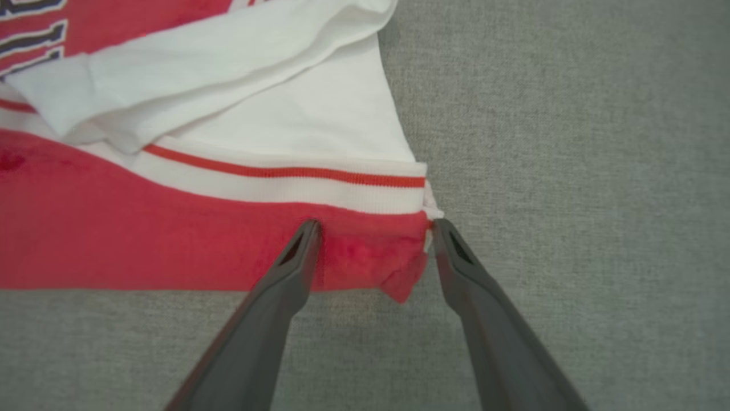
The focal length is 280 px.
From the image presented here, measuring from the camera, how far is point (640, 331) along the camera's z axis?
10.5cm

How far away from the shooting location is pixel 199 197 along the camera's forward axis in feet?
0.35

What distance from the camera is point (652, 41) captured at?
0.417 ft

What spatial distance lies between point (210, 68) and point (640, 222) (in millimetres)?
182

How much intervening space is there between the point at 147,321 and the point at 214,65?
101mm

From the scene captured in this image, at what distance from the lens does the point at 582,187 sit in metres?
0.11

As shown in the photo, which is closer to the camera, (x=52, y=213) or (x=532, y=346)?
(x=532, y=346)

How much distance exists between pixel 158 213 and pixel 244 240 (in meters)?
0.04

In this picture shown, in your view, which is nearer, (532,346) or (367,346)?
(532,346)

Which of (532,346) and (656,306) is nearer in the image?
(532,346)

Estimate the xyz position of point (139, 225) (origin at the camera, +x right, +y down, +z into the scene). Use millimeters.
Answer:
(-88, 9, 108)

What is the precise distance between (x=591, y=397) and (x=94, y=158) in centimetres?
21.6

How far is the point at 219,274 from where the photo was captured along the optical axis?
10.7 centimetres

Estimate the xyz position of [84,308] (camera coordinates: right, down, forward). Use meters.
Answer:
(-0.111, 0.042, 0.106)

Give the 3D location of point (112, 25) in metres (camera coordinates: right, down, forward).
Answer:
(-0.112, -0.079, 0.118)

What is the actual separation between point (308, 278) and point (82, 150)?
0.11m

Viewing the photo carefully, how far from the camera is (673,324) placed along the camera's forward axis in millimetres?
106

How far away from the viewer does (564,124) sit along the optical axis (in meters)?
0.12

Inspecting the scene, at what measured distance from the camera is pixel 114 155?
0.11 metres

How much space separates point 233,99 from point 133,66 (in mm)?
37

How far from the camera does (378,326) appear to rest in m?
0.11
